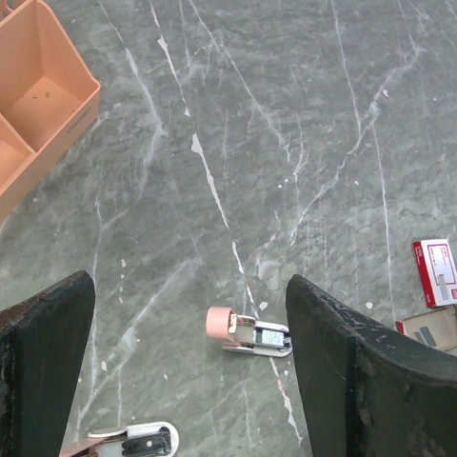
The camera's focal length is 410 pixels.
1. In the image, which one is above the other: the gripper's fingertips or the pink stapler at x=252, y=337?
the gripper's fingertips
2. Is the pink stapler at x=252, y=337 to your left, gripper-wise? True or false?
false
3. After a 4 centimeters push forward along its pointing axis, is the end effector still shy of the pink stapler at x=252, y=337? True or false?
true
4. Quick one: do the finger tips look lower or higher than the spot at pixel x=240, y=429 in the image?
higher
